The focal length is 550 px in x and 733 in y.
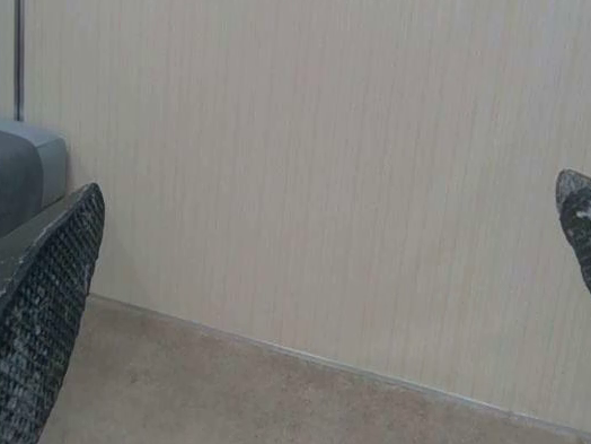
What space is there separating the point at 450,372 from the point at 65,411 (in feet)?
2.345

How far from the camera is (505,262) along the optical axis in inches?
40.80

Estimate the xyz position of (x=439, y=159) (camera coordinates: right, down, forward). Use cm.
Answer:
(26.4, -8.6, 101.7)

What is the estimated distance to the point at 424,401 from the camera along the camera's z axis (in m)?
1.093

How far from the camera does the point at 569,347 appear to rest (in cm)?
105.1

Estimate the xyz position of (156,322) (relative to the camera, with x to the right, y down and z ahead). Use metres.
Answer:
(-0.295, 0.159, 1.171)

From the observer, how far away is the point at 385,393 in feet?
3.587

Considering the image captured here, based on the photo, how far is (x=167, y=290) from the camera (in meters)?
1.189

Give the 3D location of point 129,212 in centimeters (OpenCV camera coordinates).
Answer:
(-35.3, -1.5, 116.4)

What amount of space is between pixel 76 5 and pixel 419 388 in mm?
899

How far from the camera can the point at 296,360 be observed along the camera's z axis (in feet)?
3.734

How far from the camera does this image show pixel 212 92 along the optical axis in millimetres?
1069

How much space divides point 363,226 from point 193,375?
38.7 centimetres

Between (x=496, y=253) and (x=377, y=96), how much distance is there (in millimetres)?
313

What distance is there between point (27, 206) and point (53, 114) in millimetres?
188

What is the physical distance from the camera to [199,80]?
1069 millimetres

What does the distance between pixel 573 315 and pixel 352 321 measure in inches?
16.16

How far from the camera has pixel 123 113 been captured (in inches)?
43.88
